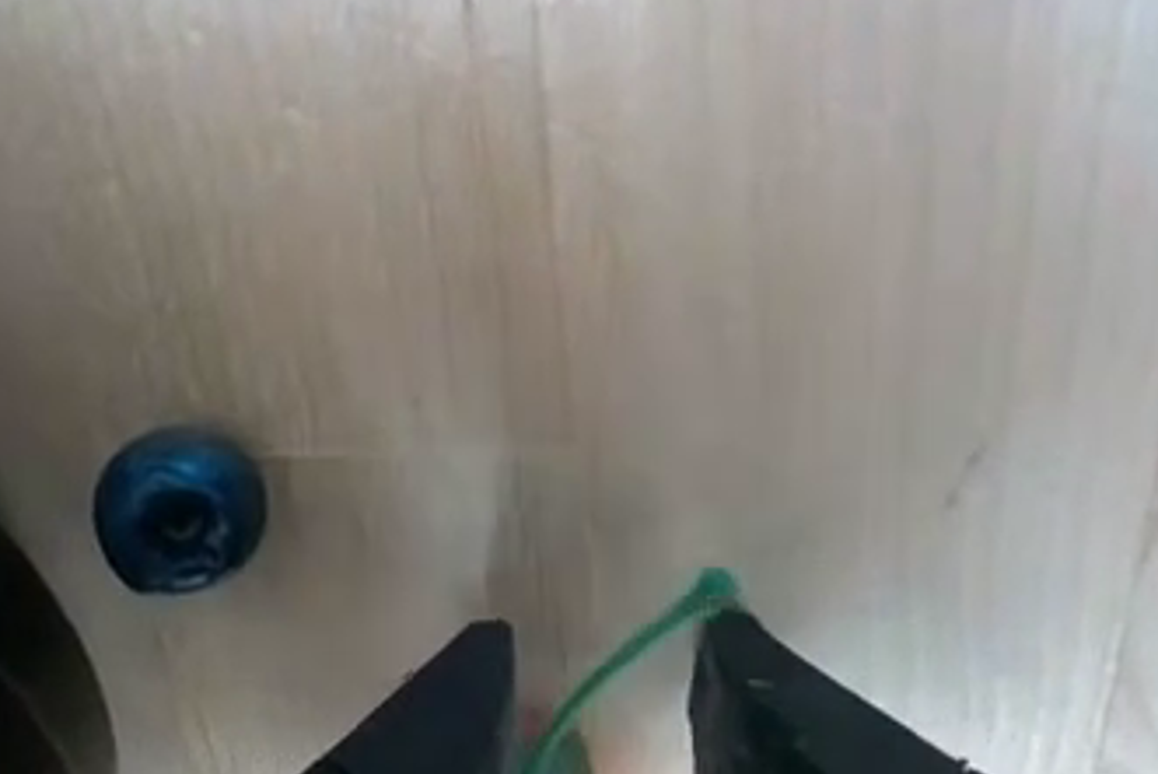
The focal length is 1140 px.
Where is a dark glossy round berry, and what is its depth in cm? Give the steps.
Position in the image: (176, 488)
Edge pixels: (96, 511), (264, 511)
Size in the image = 264 - 96 = 168 px
Actual size ≈ 1.5 cm
Depth = focal length * actual size / size in the image = 1140 * 1.5 / 168 = 10.2 cm
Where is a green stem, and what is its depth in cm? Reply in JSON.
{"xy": [715, 593], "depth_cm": 10.1}
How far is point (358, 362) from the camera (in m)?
0.097
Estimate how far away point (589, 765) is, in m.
0.110
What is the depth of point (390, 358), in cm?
9.6
